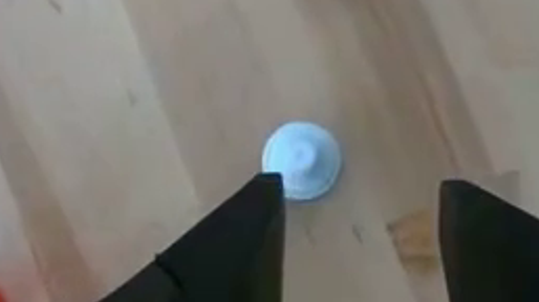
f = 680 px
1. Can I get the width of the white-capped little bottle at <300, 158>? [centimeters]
1.7 cm
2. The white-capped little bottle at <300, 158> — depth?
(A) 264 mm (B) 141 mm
(B)
